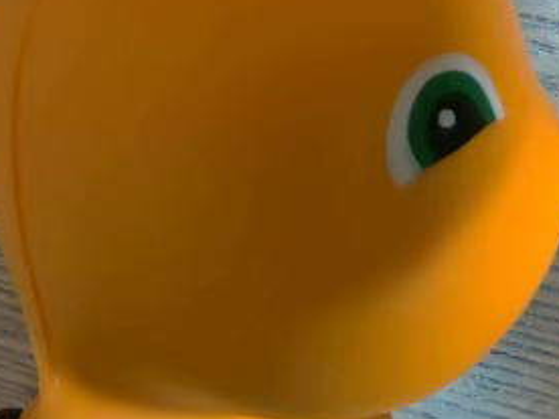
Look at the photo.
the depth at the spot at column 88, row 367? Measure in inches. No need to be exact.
The spot at column 88, row 367 sits about 4in away.
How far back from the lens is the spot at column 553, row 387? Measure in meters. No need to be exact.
Around 0.13m.
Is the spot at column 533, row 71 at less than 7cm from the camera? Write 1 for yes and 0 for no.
0
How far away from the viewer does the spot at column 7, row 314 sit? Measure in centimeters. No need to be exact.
The spot at column 7, row 314 sits about 16cm away.
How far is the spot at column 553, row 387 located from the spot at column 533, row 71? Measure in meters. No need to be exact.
0.07m or so.
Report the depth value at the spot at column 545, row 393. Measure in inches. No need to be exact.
Estimated at 5in.
